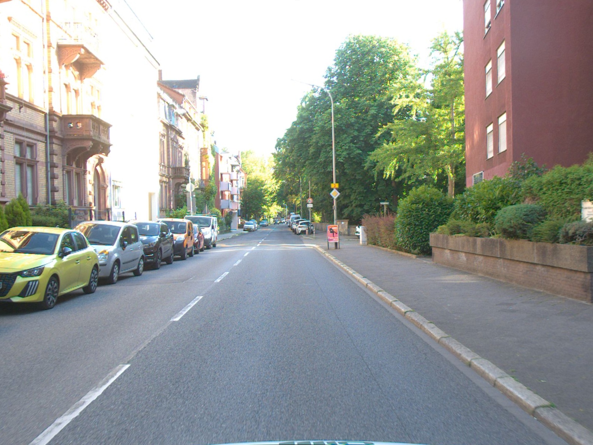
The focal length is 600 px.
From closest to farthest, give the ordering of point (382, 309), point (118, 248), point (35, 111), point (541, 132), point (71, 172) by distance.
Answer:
point (382, 309), point (118, 248), point (541, 132), point (35, 111), point (71, 172)

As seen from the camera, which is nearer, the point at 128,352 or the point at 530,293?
the point at 128,352

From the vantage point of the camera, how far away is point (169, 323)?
905 cm

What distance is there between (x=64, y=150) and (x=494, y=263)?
1982cm

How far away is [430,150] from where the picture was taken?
40565 millimetres

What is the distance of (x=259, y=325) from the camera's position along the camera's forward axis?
9.01 m

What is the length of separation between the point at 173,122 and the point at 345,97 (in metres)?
17.3

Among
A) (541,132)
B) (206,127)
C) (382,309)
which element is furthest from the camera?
(206,127)

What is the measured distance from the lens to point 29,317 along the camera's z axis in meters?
10.2

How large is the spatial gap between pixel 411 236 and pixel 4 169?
49.1ft

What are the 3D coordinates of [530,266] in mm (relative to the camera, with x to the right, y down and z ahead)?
(4839, 877, 12401)

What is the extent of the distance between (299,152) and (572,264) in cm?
4882

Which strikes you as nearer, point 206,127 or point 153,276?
point 153,276

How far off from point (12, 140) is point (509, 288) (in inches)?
724

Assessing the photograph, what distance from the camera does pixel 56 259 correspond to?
1163cm

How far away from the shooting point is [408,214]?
905 inches

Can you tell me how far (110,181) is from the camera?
34602 mm

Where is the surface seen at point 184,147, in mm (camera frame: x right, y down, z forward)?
(-11714, -7504, 62752)

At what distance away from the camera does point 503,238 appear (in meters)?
13.6

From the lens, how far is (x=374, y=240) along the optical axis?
107 feet

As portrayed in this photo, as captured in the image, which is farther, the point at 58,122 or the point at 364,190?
the point at 364,190

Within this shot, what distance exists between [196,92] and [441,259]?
5840 cm

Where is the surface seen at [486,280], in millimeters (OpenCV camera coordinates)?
(4364, 1279, 13768)
